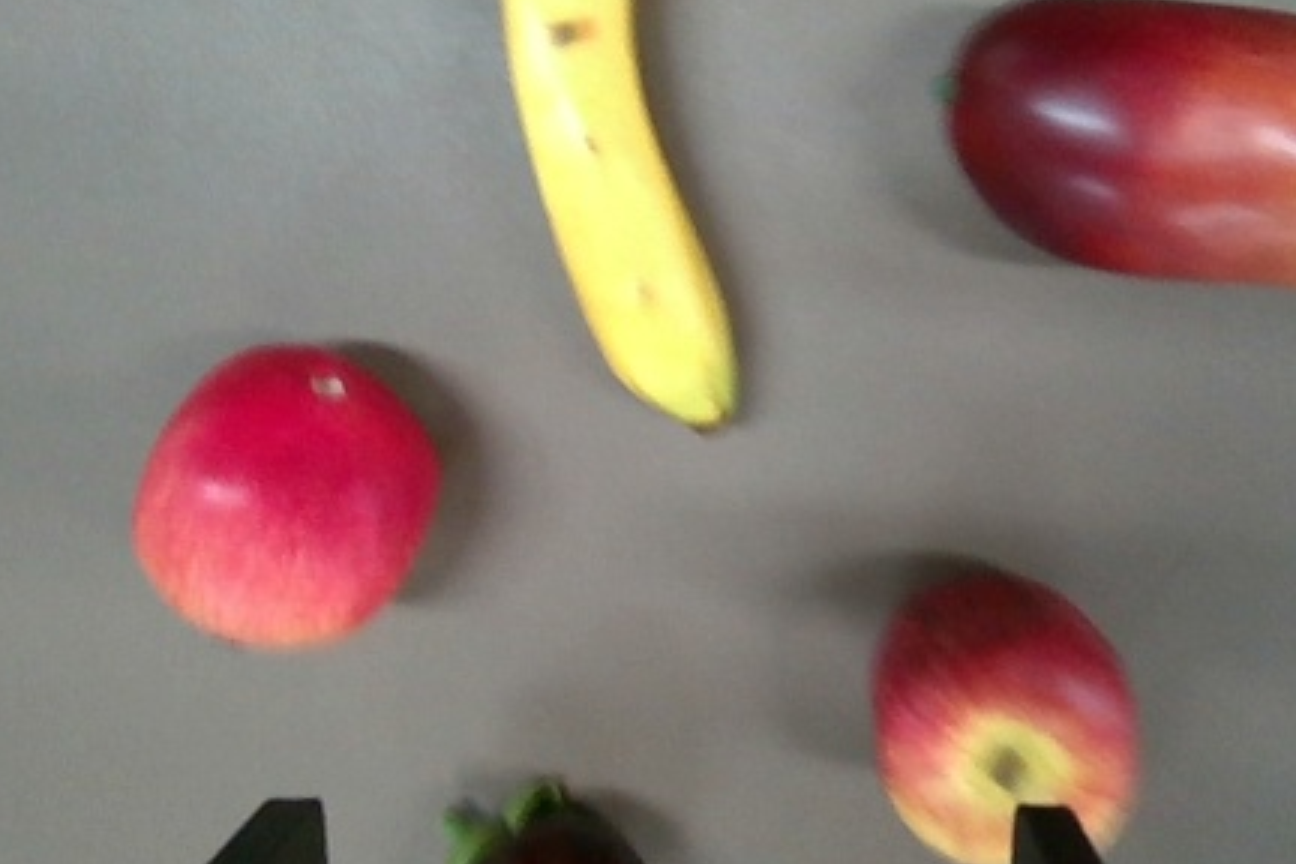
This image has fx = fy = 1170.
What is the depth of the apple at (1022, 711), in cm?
28.6
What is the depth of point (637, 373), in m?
0.304
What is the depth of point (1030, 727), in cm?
28.0
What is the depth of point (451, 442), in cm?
34.6
